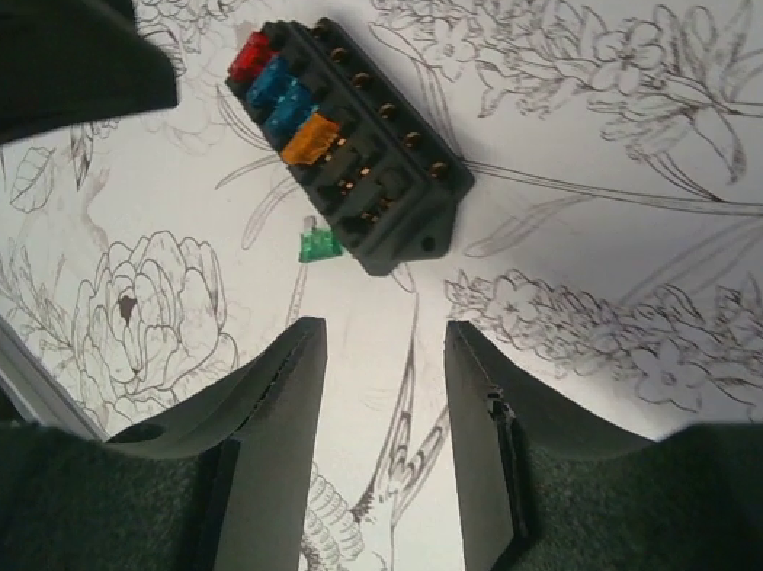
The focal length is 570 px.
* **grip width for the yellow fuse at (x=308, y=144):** 1.2 cm
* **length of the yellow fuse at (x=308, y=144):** 1.9 cm
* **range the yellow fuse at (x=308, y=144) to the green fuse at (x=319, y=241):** 5.2 cm
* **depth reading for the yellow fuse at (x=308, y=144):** 19.1 cm
